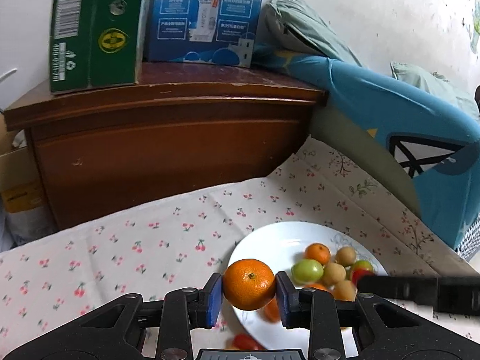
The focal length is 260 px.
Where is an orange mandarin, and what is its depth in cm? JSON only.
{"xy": [248, 284], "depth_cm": 13.8}
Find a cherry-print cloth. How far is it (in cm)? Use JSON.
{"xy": [127, 246], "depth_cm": 28.5}
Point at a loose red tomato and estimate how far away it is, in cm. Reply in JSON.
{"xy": [245, 341], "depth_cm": 21.0}
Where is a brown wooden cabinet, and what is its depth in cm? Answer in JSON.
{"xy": [166, 133], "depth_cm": 33.6}
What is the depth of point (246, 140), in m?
0.41
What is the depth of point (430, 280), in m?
0.11
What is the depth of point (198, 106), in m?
0.33
